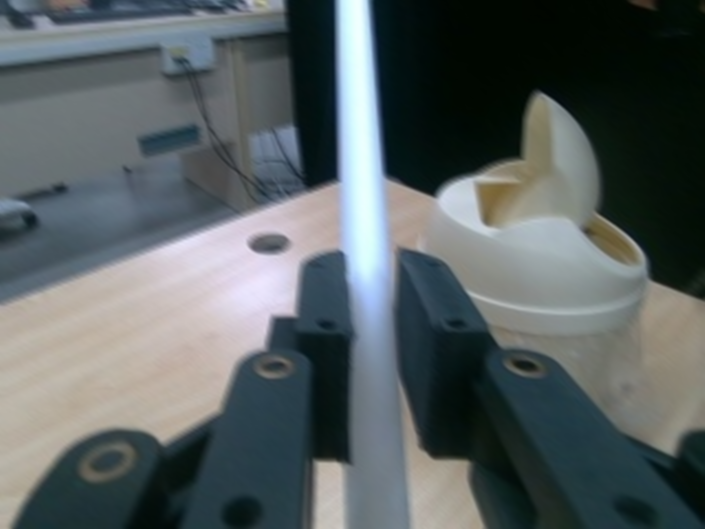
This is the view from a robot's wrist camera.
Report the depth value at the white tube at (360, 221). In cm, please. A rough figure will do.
12 cm
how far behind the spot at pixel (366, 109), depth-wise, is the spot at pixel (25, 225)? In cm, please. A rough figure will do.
161 cm
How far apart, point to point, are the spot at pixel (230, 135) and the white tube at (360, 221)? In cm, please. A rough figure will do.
167 cm
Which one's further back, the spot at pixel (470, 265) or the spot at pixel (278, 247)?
the spot at pixel (278, 247)
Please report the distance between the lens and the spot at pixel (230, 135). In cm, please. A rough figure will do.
167 cm
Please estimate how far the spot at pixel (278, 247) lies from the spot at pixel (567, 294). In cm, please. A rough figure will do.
37 cm
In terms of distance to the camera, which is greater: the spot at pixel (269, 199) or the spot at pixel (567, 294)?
the spot at pixel (269, 199)
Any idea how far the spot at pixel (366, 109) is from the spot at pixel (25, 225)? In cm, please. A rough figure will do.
205 cm
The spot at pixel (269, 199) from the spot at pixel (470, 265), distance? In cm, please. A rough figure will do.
178 cm
